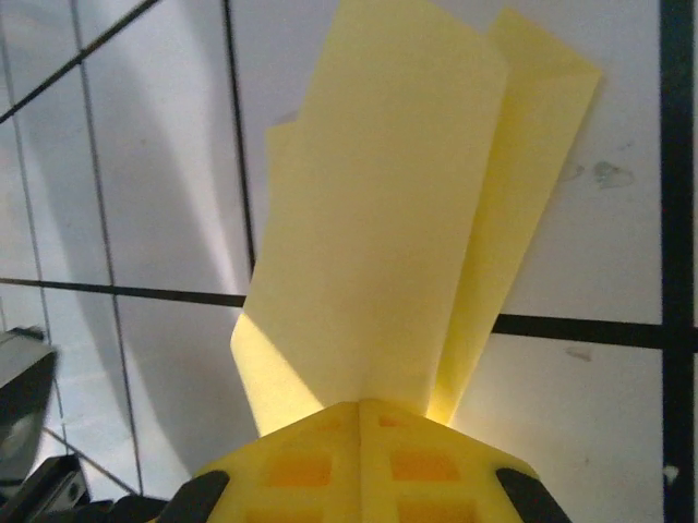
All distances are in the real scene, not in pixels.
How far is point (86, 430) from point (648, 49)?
28.7 cm

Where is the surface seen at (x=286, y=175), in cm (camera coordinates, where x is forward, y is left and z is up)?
(10.6, 1.5, 2.2)

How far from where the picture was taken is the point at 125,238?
0.576 feet

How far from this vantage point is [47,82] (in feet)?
0.68

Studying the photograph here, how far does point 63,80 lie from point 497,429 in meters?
0.23

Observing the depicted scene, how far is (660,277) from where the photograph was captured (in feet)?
0.21

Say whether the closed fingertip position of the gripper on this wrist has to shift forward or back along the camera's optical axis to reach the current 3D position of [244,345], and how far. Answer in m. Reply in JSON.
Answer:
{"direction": "forward", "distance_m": 0.036}

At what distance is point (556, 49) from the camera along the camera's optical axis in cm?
7.0

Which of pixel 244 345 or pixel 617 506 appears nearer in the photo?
pixel 617 506

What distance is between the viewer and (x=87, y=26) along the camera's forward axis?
173 mm

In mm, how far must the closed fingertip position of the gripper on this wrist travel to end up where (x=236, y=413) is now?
65

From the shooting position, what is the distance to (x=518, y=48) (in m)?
0.07

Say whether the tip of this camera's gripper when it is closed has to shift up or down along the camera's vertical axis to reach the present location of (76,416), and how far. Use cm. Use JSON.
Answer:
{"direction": "down", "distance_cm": 5.2}

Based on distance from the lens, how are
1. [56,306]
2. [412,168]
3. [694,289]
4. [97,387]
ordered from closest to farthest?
[694,289] → [412,168] → [97,387] → [56,306]

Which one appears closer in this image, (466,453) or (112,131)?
(466,453)

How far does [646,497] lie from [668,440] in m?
0.01

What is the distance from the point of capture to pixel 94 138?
0.18 m

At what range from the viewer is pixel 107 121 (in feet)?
0.57

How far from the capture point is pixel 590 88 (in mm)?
68

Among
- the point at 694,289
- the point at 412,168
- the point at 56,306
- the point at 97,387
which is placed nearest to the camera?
the point at 694,289

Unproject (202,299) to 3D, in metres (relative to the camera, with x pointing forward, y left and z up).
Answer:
(0.146, 0.050, -0.011)

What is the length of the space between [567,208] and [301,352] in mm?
70

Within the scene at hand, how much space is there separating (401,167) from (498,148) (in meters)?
0.02

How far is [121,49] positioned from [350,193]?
12.5 cm

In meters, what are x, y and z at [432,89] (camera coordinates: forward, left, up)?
(0.080, -0.016, 0.033)

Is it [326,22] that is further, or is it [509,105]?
[326,22]

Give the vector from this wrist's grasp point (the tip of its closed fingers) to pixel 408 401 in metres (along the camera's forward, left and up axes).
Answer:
(0.001, -0.011, 0.005)
